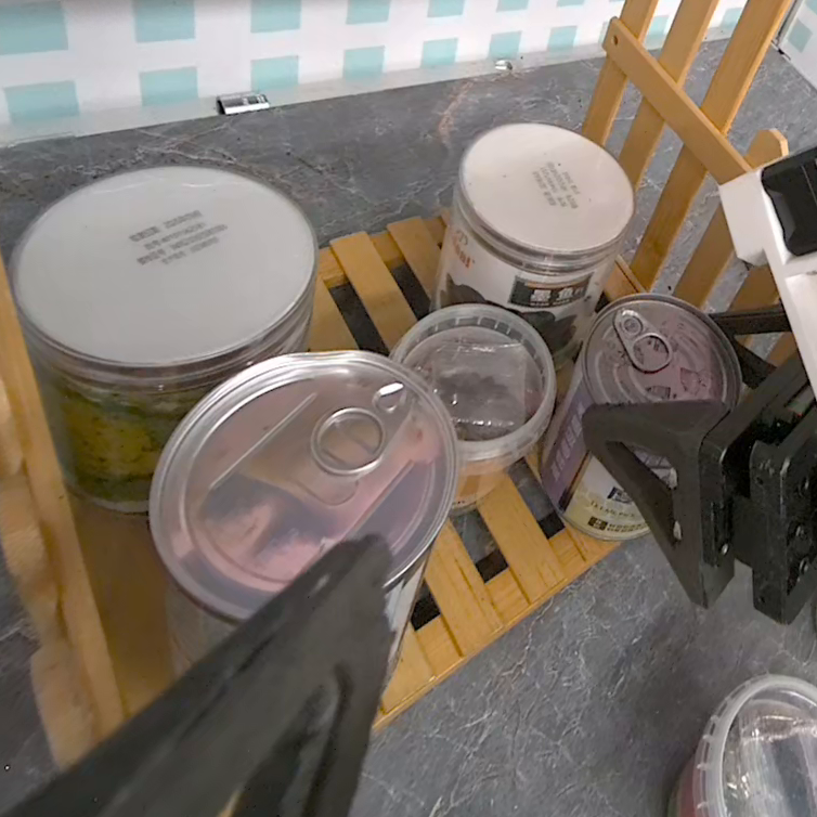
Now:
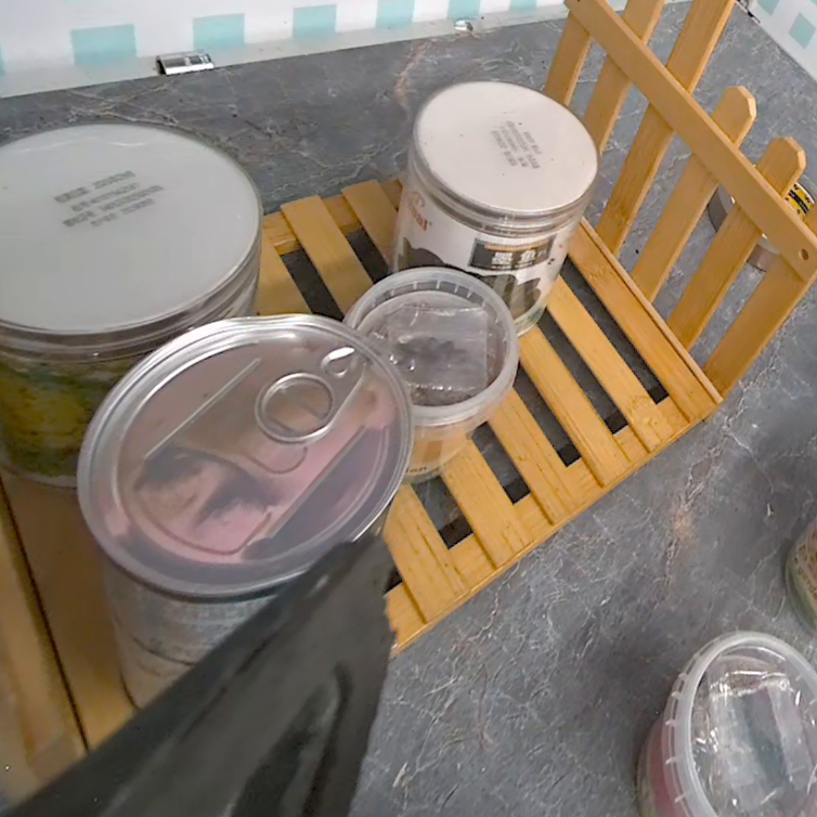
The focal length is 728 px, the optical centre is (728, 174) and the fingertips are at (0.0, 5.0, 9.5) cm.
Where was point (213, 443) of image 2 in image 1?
[272, 474]
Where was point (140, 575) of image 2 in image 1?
[203, 601]
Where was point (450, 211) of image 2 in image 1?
[492, 250]
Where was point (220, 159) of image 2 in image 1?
[278, 199]
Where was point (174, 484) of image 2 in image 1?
[237, 514]
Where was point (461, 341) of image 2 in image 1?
[500, 377]
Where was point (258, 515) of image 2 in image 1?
[312, 545]
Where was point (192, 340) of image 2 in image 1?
[254, 375]
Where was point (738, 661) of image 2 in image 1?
[769, 705]
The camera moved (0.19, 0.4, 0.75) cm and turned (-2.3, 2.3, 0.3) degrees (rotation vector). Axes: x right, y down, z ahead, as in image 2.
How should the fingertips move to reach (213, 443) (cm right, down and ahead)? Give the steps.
Same point in image 1: (272, 474)
Lens distortion: small
Corrected for the turn = (272, 474) rotated by (2.3, -2.3, -0.3) degrees = (239, 450)
Shift in x = 239 − 213 = 26 px
Pixels from centre = 239 − 728 = -489 px
Depth = (focal length × move right − pixels from centre × move ahead) ÷ shift = (728 × 0.19 − (-489) × 0.75) ÷ 26 = (138.32 − (-366.75)) ÷ 26 = 505.07 ÷ 26 = 19.4 cm
Right of the camera ≈ -13.8 cm
Down from the camera ≈ 6.7 cm
From the fingertips = (right, down, depth) − fingertips = (-13.8, 6.7, 19.4) − (0.0, 5.0, 9.5) = (-13.8, 1.7, 9.9) cm
Would closing now pinch that exact spot? no
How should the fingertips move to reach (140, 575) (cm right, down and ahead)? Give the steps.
Same point in image 1: (203, 601)
Lens distortion: small
Corrected for the turn = (203, 601) rotated by (2.3, -2.3, -0.3) degrees = (172, 577)
Shift in x = 172 − 140 = 32 px
Pixels from centre = 172 − 728 = -556 px
Depth = (focal length × move right − pixels from centre × move ahead) ÷ shift = (728 × 0.19 − (-556) × 0.75) ÷ 32 = (138.32 − (-417)) ÷ 32 = 555.32 ÷ 32 = 17.4 cm
Right of the camera ≈ -14.1 cm
Down from the camera ≈ 9.1 cm
From the fingertips = (right, down, depth) − fingertips = (-14.1, 9.1, 17.4) − (0.0, 5.0, 9.5) = (-14.1, 4.1, 7.9) cm
Would closing now pinch that exact spot? no
